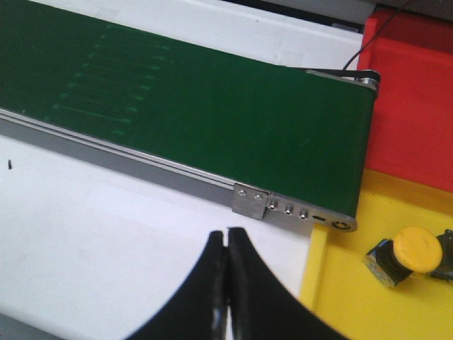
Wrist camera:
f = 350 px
The in-plane displacement between the gripper axis and the yellow tray located at [354, 312] amounts to 11.9 centimetres right and 18.0 centimetres down.
The side-to-side move that centers the gripper on the red tray located at [410, 107] is 23.3 centimetres right.
Laterally, the yellow button located at [415, 250] lies away from the gripper tips by 15.2 centimetres right.
Depth-wise, along the approach, the yellow button located at [415, 250] lies in front of the fingers by 14.7 centimetres.
The approach-axis offset between the TCP and the yellow tray located at [354, 312] is 16.6 centimetres.
